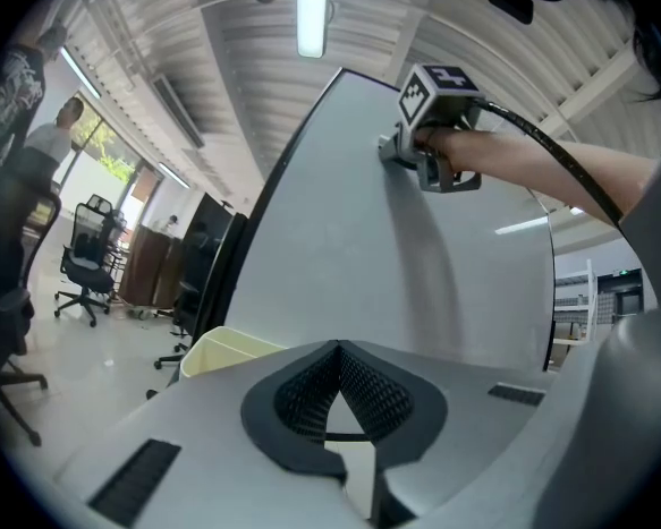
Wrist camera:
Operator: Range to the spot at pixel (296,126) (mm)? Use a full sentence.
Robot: Seen from the camera, the spot at pixel (296,126) lies at a depth of 1818mm.
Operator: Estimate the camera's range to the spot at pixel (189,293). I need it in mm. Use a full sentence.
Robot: From the lens, the spot at pixel (189,293) is about 1120mm away.
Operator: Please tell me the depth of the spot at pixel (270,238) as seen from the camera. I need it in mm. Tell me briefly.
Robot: The depth at the spot at pixel (270,238) is 251mm.
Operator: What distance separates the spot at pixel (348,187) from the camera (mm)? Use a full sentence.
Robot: The distance from the camera to the spot at pixel (348,187) is 283mm.
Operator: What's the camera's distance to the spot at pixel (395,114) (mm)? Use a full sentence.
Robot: In this image, the depth of the spot at pixel (395,114) is roughly 336mm.
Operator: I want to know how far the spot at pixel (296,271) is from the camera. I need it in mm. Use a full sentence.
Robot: The distance from the camera to the spot at pixel (296,271) is 251mm.
